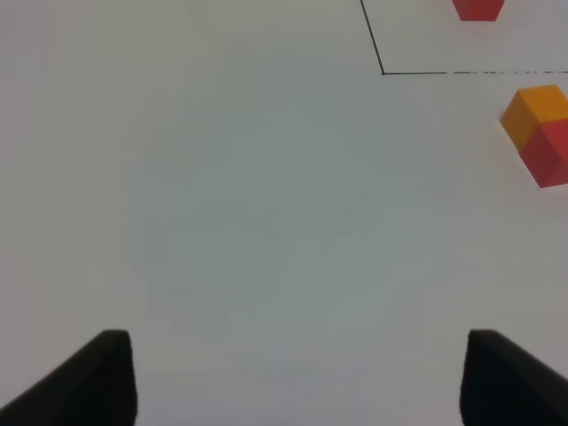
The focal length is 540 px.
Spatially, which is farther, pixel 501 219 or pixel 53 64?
pixel 53 64

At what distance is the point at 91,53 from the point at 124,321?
297 mm

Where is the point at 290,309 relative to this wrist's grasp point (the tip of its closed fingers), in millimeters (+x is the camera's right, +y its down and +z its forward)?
(-2, 34, 246)

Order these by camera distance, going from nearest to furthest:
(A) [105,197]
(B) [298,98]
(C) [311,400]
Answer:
(C) [311,400], (A) [105,197], (B) [298,98]

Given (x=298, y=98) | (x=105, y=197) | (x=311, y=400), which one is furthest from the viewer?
(x=298, y=98)

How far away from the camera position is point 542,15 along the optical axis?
2.062 ft

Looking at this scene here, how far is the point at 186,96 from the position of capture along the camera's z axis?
1.643 ft

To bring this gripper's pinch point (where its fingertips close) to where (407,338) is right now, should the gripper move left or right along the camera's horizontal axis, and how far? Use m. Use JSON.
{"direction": "right", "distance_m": 0.076}

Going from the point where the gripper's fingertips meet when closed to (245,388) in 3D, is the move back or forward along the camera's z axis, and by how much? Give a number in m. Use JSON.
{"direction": "forward", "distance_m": 0.211}

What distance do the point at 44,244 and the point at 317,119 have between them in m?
0.252

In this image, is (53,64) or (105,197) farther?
(53,64)

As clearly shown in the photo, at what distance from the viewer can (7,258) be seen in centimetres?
37.8

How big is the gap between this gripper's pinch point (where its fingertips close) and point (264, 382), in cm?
22.7

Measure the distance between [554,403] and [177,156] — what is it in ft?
1.302

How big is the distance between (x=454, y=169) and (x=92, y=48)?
36.4 cm

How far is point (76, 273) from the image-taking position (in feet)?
1.230

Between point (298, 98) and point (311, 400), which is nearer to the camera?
point (311, 400)

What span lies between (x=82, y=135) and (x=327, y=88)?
0.229 metres

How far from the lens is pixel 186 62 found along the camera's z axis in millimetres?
531

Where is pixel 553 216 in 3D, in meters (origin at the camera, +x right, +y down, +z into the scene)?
(0.215, 0.000, 0.441)

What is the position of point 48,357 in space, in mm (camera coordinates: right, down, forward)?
(-149, 87, 336)

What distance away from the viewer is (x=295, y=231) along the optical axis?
413mm

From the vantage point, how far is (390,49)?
56.8 cm

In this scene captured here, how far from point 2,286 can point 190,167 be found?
16.3cm

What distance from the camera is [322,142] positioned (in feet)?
1.561

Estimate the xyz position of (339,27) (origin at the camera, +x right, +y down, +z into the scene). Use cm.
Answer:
(5.5, -20.3, 58.4)

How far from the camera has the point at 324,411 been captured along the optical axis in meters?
0.329
